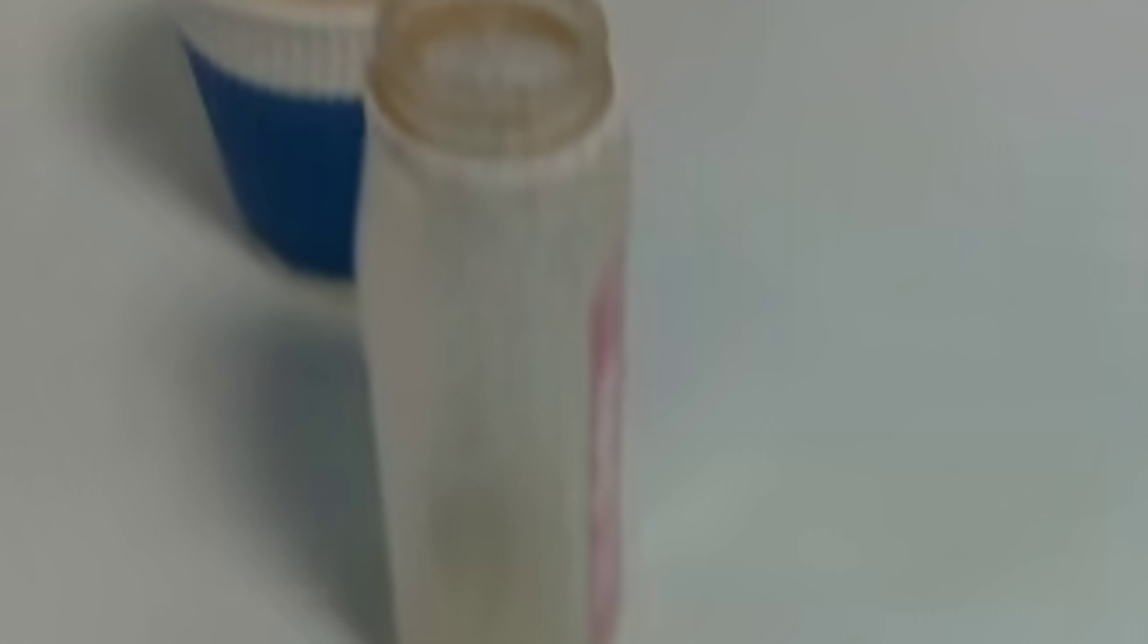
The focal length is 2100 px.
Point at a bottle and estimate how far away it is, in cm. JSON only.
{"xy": [498, 187], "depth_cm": 32.8}
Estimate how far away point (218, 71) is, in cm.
45.5
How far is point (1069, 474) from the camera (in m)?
0.497
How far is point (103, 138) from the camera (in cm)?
53.2
